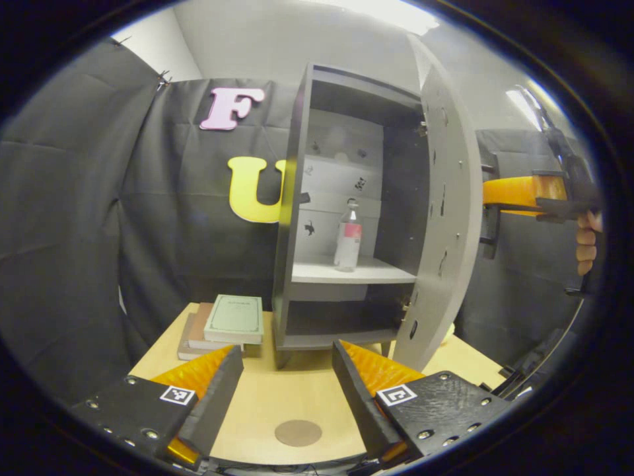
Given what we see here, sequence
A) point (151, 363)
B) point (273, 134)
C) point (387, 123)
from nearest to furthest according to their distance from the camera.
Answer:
point (151, 363), point (387, 123), point (273, 134)

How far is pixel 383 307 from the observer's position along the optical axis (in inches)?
26.87

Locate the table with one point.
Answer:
[275,402]

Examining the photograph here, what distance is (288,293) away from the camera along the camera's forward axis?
0.443 metres

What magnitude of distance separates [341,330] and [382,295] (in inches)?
8.53

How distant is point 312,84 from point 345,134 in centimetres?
30.4

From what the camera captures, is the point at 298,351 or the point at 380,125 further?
the point at 380,125

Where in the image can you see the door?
(447, 218)

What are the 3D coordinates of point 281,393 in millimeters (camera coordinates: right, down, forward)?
(-76, 476, 416)

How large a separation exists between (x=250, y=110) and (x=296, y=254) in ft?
2.764

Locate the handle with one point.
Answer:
(490, 225)

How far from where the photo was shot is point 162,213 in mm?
721

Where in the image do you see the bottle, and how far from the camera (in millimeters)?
[347,237], 550 millimeters

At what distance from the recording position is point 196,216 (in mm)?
782

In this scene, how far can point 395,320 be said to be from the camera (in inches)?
23.64

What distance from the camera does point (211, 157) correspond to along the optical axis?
0.788 meters

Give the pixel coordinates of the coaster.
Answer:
[298, 433]

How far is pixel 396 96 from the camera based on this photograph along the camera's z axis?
496 mm

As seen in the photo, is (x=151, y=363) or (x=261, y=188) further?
(x=261, y=188)

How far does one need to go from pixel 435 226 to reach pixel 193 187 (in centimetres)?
89.9

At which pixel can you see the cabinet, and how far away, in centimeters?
(328,198), 75.1 centimeters

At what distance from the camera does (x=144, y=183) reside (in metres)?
0.669

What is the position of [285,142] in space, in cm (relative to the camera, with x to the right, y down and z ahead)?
(-13.4, -51.0, 89.0)
